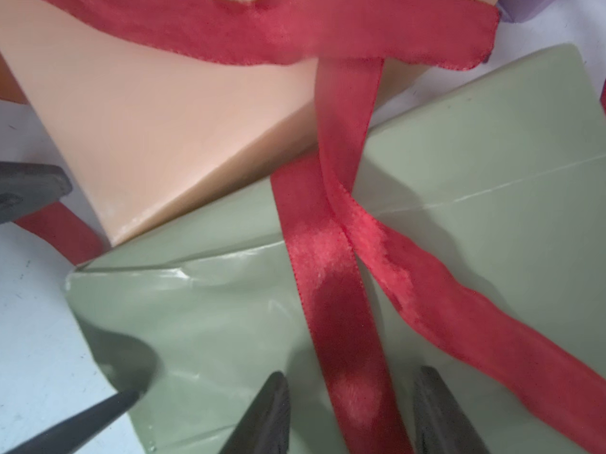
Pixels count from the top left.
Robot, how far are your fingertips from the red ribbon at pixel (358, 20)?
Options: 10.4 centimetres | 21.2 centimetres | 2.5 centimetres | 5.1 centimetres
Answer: 10.4 centimetres
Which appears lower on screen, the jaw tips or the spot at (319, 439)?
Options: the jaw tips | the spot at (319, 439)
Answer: the spot at (319, 439)
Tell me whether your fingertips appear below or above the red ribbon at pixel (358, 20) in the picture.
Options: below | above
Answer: below
